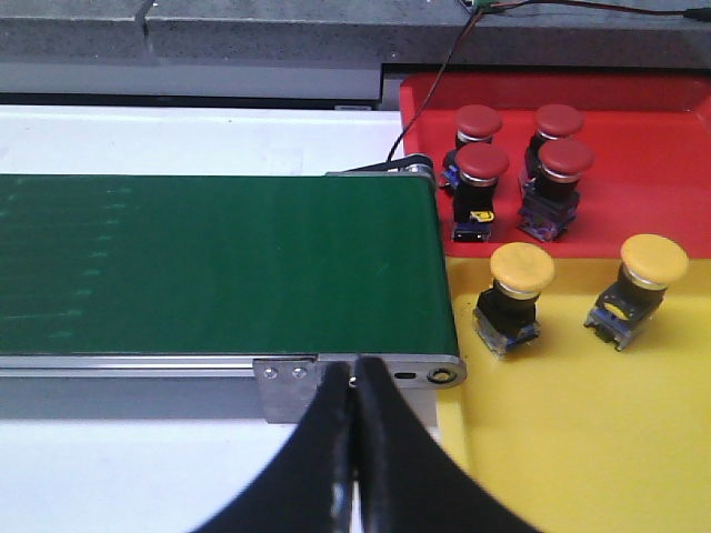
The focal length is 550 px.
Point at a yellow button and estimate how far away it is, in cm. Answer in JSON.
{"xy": [522, 267], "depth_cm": 32.3}
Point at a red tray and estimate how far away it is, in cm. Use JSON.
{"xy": [648, 122], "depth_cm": 55.8}
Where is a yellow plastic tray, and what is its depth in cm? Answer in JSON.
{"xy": [586, 433], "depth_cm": 33.2}
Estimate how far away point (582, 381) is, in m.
0.357
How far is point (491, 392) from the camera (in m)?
0.352
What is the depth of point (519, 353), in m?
0.371
